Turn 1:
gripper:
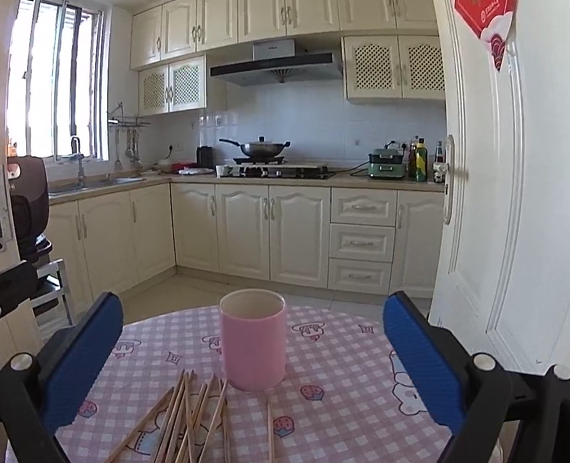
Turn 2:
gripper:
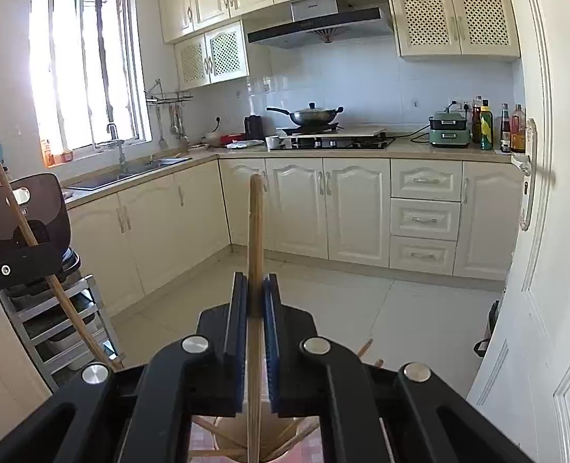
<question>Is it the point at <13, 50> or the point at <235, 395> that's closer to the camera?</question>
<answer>The point at <235, 395></answer>
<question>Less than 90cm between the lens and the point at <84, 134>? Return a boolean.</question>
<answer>False</answer>
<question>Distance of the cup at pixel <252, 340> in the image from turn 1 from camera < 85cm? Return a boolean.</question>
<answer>True</answer>
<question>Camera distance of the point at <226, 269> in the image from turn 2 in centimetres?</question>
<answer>222.5cm</answer>
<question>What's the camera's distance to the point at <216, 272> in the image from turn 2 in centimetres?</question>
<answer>220.0cm</answer>
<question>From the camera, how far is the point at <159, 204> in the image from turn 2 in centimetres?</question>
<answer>180.3cm</answer>
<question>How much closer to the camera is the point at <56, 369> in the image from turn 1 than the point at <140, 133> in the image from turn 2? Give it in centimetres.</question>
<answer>221.6cm</answer>
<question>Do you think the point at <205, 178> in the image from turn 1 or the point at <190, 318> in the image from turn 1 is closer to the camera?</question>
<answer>The point at <190, 318> in the image from turn 1</answer>
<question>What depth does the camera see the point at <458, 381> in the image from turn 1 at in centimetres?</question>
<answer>6.9cm</answer>
